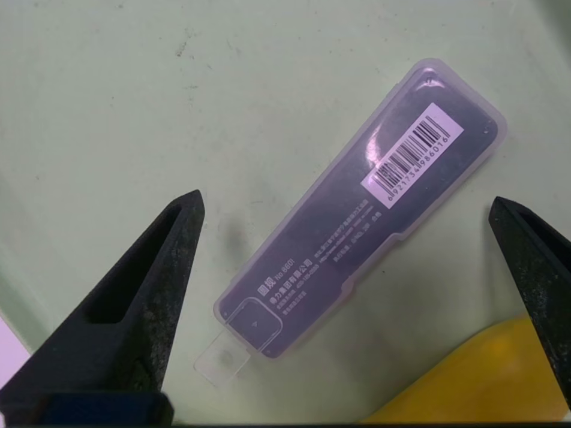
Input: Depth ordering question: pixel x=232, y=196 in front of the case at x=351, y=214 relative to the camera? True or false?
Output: False.
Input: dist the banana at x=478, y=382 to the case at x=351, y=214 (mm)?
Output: 69
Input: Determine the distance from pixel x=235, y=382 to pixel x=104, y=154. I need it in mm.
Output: 119
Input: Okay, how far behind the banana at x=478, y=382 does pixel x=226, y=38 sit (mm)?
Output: 26
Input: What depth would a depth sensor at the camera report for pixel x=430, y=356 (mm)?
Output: 149
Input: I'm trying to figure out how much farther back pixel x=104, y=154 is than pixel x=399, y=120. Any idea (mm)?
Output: 57
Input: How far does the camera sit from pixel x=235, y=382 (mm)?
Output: 184
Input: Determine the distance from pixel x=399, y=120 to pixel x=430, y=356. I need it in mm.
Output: 94
